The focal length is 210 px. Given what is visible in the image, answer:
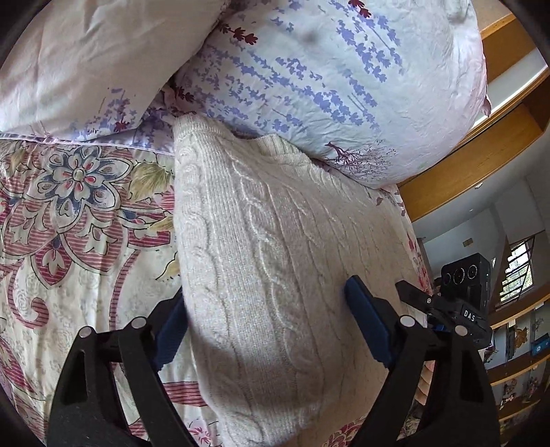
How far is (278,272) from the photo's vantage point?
8.8cm

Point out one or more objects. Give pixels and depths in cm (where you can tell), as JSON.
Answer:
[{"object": "folded cream cable-knit sweater", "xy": [261, 261]}, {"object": "pillows", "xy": [326, 86], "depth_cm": 13.8}, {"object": "floral bedspread", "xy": [69, 240]}]

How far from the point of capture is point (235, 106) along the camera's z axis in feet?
0.476

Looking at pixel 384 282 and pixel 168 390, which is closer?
pixel 168 390

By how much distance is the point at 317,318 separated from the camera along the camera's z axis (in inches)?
3.48

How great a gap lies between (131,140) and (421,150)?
0.309 m

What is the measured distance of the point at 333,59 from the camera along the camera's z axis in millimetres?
116

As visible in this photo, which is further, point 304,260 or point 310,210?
point 310,210

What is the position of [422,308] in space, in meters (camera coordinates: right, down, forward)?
(0.148, 0.084, 0.159)

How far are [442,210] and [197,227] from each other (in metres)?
1.883

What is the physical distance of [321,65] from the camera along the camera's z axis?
12.2 centimetres

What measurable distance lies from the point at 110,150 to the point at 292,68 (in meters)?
0.143

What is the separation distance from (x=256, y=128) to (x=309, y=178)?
6.3 cm

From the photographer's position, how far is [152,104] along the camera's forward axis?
0.381 ft

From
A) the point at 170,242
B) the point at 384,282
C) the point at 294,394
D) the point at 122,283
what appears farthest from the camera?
the point at 384,282

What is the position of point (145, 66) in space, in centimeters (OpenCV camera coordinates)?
(-7.1, -8.6, 7.5)

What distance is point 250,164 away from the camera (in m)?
0.121

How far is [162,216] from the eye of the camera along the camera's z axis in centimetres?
12.1
